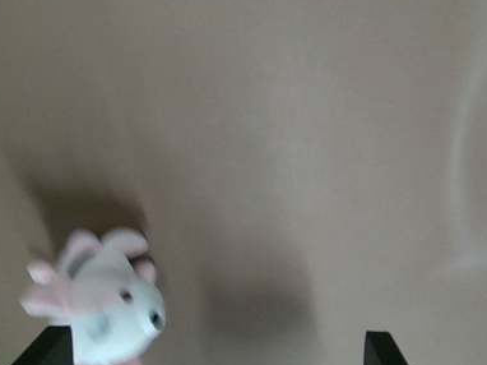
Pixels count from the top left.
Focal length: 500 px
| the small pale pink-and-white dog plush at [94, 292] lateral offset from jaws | 150 millimetres to the left |
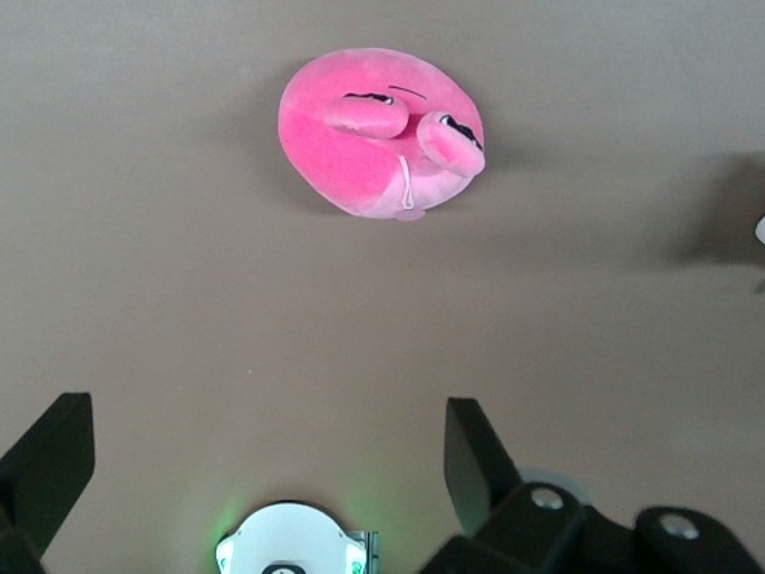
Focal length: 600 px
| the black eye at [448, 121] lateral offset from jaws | 117 millimetres to the right |
